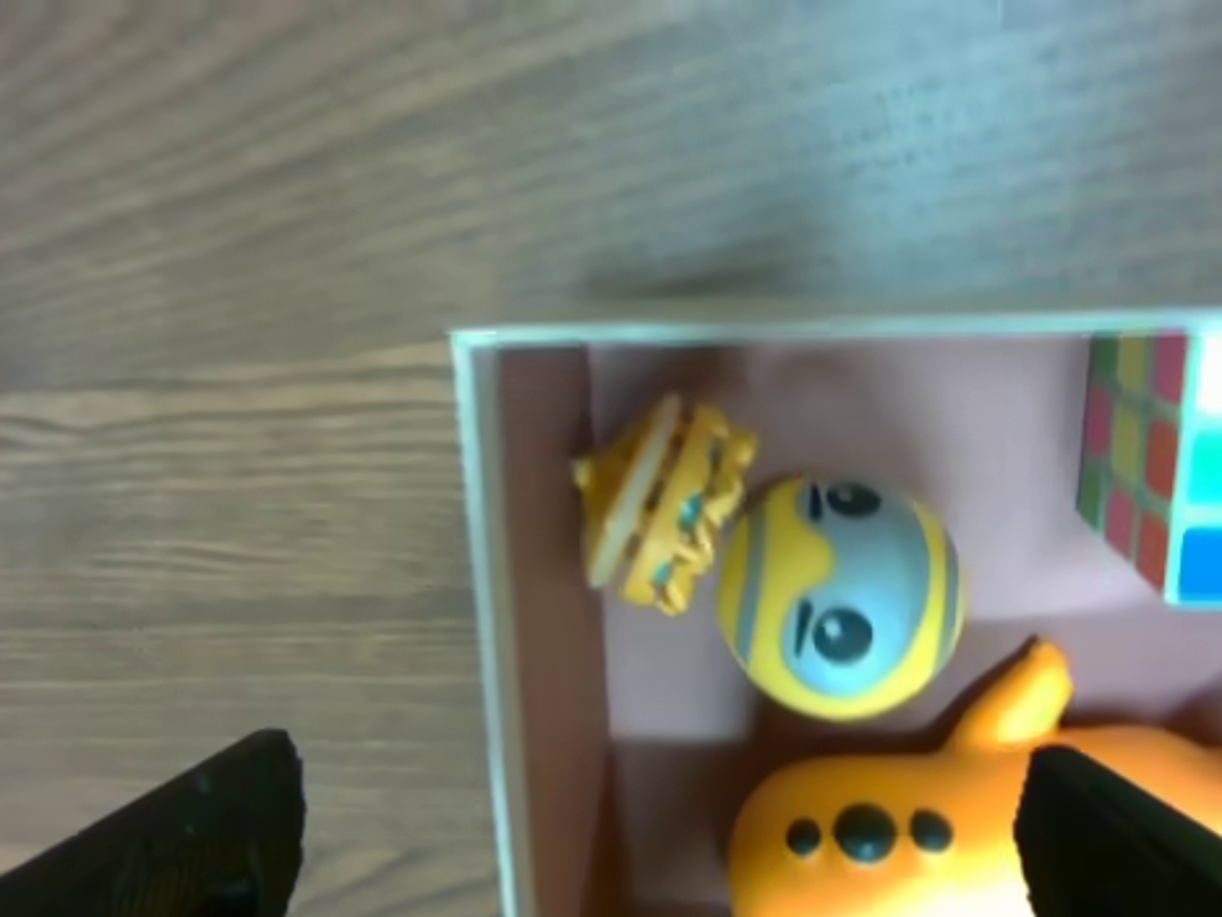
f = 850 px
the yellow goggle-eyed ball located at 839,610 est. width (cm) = 5
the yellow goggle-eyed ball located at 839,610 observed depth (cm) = 18
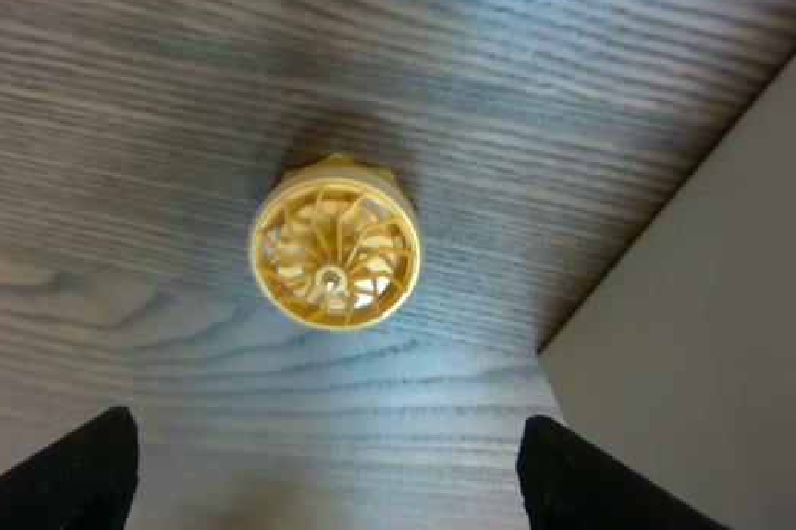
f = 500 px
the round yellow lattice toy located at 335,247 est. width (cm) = 5
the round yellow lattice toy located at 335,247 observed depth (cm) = 14
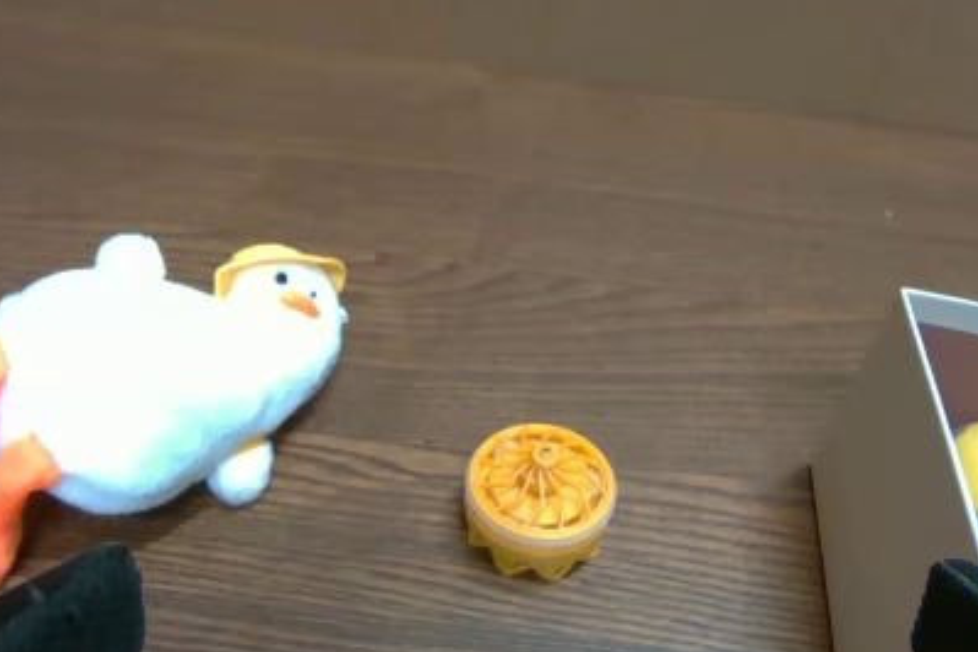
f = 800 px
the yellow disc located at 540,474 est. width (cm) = 5
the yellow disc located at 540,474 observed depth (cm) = 28
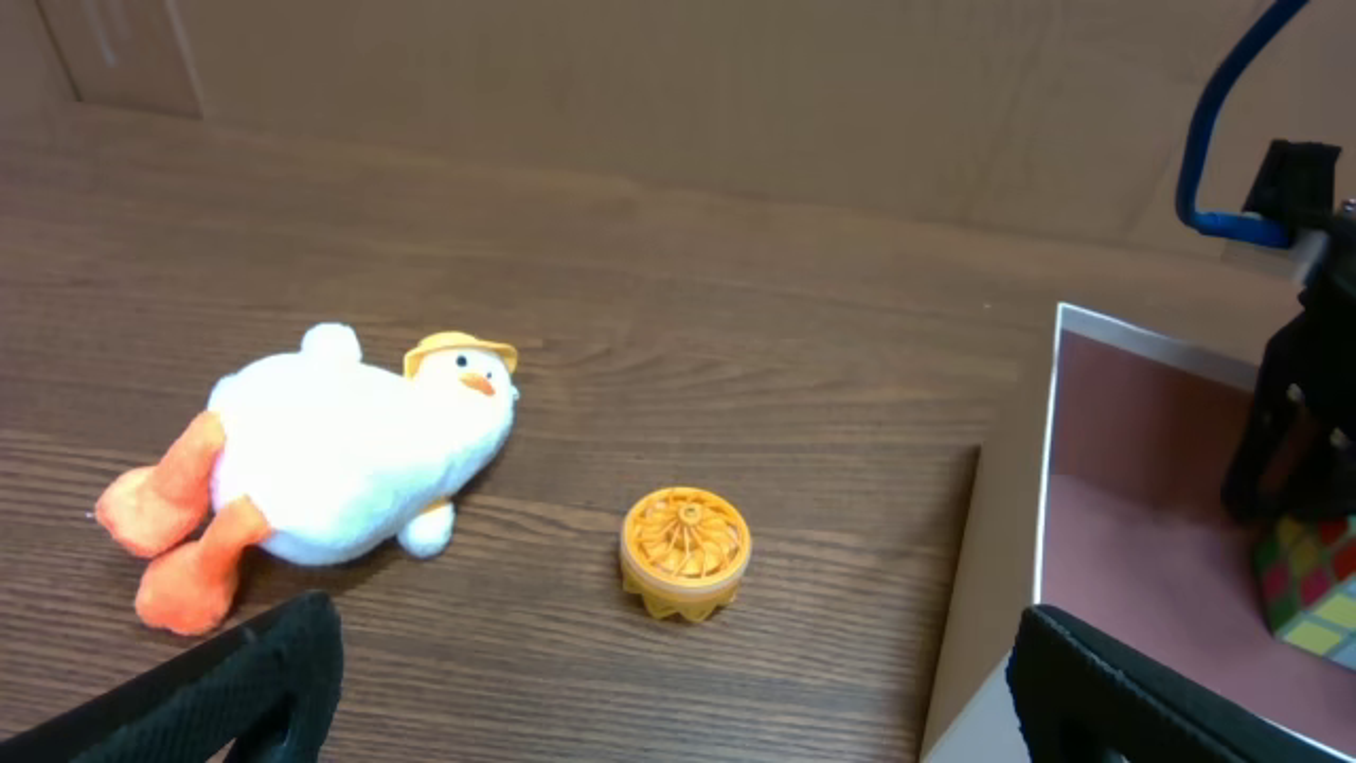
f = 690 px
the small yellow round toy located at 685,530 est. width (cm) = 5
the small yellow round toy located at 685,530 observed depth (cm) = 28
